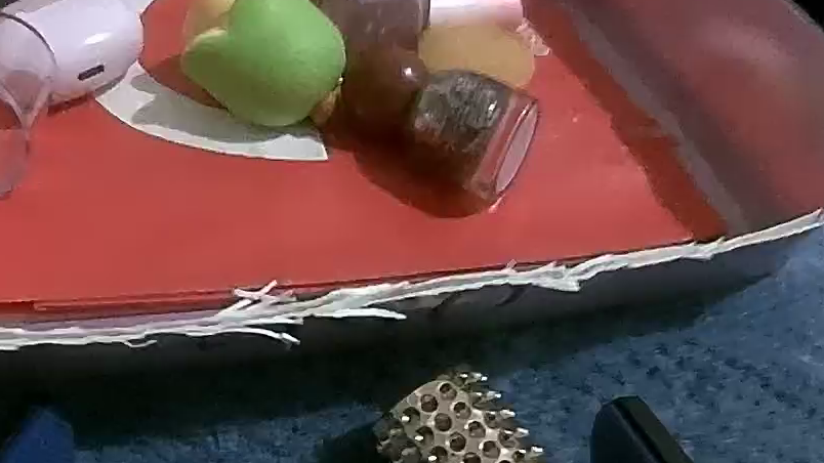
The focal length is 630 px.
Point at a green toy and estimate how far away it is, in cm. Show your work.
Position in the image: (273, 59)
Endpoints: (223, 104), (318, 9)
Apparent size = sqrt((318 - 223)^2 + (104 - 9)^2) = 134 px
Real size: about 3.7 cm
Depth = focal length * real size / apparent size = 630 * 3.7 / 134 = 17.4 cm
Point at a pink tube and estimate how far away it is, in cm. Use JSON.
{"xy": [472, 6], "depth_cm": 20.3}
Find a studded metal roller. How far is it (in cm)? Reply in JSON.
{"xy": [467, 459], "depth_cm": 10.4}
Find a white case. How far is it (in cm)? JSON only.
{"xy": [68, 49], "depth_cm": 16.4}
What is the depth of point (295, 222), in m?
0.16
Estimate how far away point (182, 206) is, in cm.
15.6
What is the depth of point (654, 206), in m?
0.18
